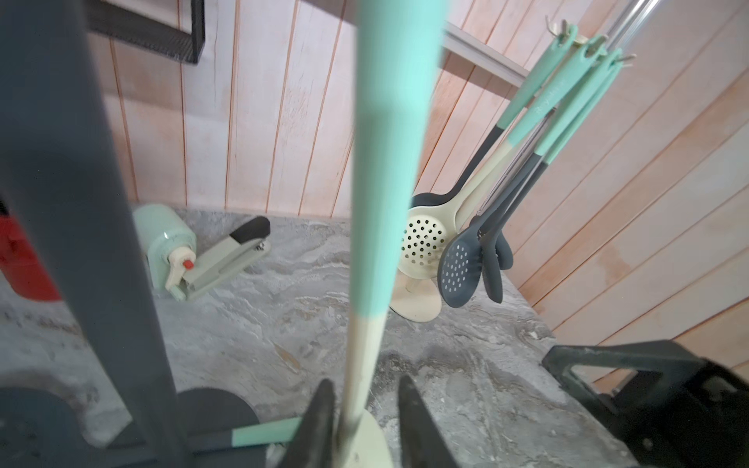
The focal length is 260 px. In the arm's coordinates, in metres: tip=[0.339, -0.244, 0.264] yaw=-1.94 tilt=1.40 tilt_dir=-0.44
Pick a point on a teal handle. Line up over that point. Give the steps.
Teal handle: at (555, 52)
Spot straight below the gripper: below the image
Offset right in the image ≈ 0.150 m
Offset up in the image ≈ 0.268 m
Image right, in the arm's axes = (cos(yaw), sin(yaw)) = (cos(-1.94), sin(-1.94)) = (-0.361, -0.933)
Image up, in the arm's axes = (-sin(yaw), cos(yaw)) = (0.933, -0.361)
Move = offset right · image right + offset up · image up = 0.150 · (-0.361, -0.933) + 0.268 · (0.933, -0.361) = (0.196, -0.237) m
Goal = tip + move = (0.339, -0.244) + (0.196, -0.237) = (0.535, -0.481) m
Length of the move = √(0.196² + (-0.237)²) = 0.308 m
Lined up to begin with (within 0.02 m)? 0.308 ≥ 0.02, so no
